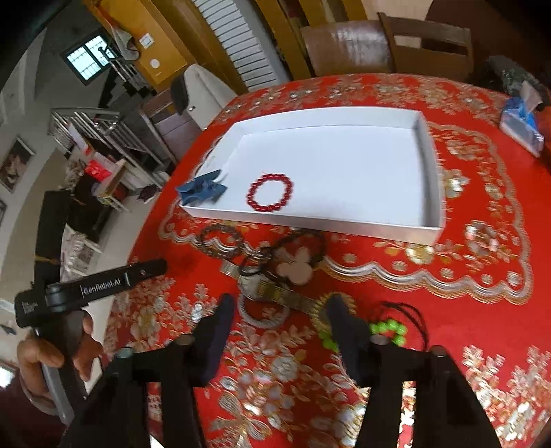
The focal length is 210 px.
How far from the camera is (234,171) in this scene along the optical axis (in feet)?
1.100

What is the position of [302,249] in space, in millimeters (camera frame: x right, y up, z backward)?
(27, -5, -226)

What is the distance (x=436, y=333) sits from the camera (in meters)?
0.137

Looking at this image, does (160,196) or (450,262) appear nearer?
(450,262)

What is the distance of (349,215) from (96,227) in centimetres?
342.5

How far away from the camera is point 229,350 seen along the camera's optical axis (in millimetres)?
203

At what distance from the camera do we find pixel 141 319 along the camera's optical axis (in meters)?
0.273

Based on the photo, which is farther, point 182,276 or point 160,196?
point 160,196

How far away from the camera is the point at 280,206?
0.850 feet

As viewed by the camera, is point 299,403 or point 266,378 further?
point 266,378

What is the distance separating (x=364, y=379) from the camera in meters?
0.061

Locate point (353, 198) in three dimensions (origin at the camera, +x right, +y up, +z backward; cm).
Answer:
(8.6, 5.2, -22.7)

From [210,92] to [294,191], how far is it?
0.749 metres

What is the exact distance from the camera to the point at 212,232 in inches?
11.42

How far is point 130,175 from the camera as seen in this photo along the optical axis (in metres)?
2.117

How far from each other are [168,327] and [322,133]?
36.8cm

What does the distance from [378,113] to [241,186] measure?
0.793ft
